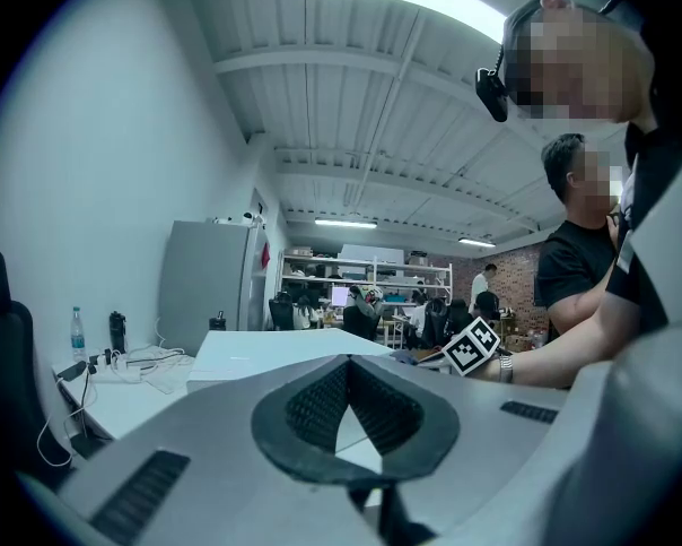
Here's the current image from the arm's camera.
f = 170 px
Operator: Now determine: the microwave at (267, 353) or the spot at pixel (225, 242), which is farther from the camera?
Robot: The spot at pixel (225, 242)
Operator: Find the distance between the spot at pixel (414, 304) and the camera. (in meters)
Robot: 3.239 meters
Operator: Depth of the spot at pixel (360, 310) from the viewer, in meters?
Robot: 1.665 meters
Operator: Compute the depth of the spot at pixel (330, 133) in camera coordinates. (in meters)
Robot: 1.629 meters
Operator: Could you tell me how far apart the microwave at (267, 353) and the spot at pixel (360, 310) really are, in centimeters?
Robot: 137.9 centimeters
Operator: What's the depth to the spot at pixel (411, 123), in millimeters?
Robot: 1354 millimeters
